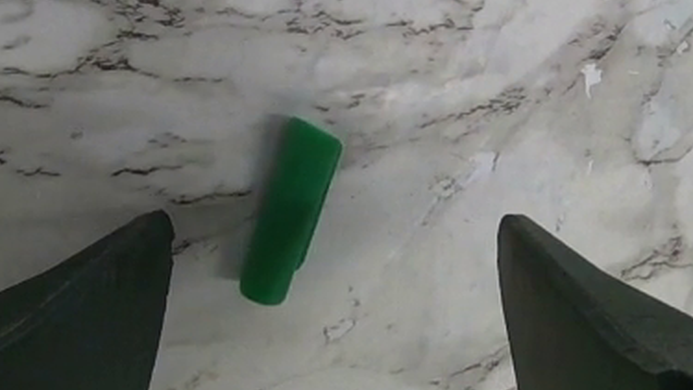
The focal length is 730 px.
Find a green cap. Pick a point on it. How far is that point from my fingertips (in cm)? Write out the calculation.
Where the fingertips would meet: pixel (331, 230), depth ≈ 14.9 cm
Green cap: pixel (292, 209), depth ≈ 15.6 cm
Ahead = object depth − fingertip depth = 15.6 − 14.9 = 0.7 cm
Right of the fingertips ≈ -0.9 cm
Down from the fingertips ≈ -0.4 cm
Distance = √(ahead² + right² + down²) = √(0.7² + (-0.9)² + (-0.4)²) = 1.2 cm
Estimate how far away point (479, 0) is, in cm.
17.2
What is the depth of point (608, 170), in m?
0.212
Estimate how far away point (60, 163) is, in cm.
13.9
